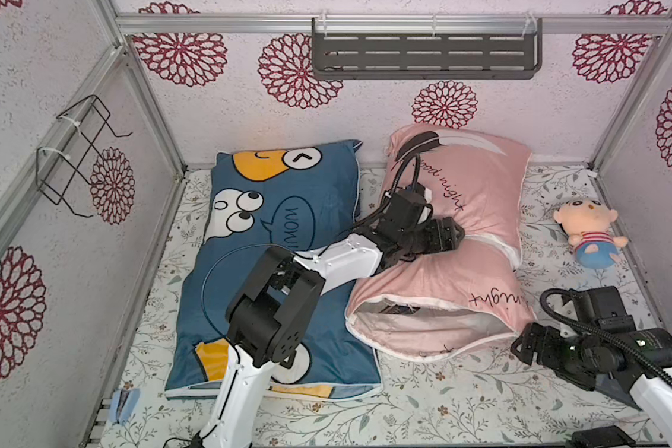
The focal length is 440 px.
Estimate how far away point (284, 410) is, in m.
0.832
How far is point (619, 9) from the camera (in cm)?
94.8
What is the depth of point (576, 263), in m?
1.030
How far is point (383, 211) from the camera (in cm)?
79.9
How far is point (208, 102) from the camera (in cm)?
112.4
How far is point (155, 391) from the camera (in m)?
0.854
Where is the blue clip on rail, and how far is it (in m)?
(124, 402), 0.821 m
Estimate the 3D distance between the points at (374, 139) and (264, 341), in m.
0.768
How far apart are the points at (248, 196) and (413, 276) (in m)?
0.451
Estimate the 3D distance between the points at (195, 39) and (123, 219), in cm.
44.2
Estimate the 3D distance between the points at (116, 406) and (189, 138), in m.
0.687
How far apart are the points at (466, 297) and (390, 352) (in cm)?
19.7
